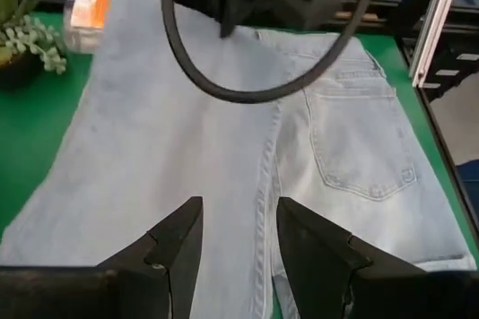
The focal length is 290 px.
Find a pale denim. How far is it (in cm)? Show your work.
Pixel: (164, 144)
Endpoints: (65, 134), (453, 216)
Span in pixels = √((453 - 65)² + (216 - 134)²) = 397 px
Real span ≈ 49.8 cm
Distance = focal length × real span / span in pixels = 290 × 49.8 / 397 = 36.4 cm
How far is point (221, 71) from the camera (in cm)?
38.2
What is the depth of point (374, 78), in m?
0.449
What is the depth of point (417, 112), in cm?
43.6
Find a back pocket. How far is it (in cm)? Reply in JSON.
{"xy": [358, 133], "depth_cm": 40.5}
